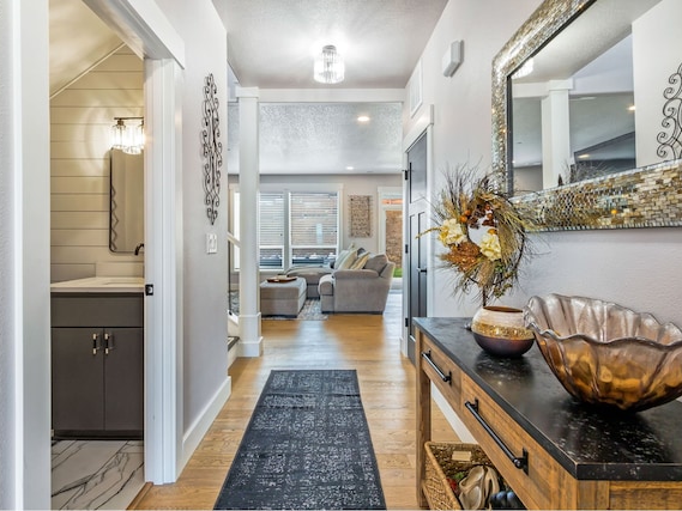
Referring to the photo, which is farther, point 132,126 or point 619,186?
point 132,126

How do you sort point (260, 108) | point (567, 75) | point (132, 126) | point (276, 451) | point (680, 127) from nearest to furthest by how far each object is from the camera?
point (680, 127) < point (567, 75) < point (276, 451) < point (132, 126) < point (260, 108)

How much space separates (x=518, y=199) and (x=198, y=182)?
5.45ft

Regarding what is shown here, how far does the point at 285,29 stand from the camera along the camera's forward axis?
2627mm

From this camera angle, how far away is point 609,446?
637mm

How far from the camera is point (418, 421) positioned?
5.15 ft

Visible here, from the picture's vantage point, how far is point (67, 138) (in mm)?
2425

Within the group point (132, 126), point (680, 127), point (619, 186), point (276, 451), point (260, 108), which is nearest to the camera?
point (680, 127)

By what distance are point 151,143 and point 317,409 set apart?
1932 millimetres

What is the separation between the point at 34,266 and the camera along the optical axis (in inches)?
33.6

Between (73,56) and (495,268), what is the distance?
2.76 metres

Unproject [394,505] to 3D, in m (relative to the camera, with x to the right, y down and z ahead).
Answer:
(0.23, 1.10, 1.58)

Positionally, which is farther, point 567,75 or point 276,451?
point 276,451

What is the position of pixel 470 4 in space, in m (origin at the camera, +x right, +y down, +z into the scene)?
(0.72, -1.42, 2.04)

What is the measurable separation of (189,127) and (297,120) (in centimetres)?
325

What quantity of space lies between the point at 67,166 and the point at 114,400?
1646 millimetres

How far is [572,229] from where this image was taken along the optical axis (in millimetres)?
1181

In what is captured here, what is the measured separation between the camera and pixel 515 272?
1462 mm

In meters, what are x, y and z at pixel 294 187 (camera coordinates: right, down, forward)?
(-1.12, -1.62, 8.43)

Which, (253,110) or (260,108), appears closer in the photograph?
(253,110)

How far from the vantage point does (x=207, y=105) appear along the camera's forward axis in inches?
87.3

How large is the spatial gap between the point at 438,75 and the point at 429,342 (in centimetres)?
207

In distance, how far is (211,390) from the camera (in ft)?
7.58
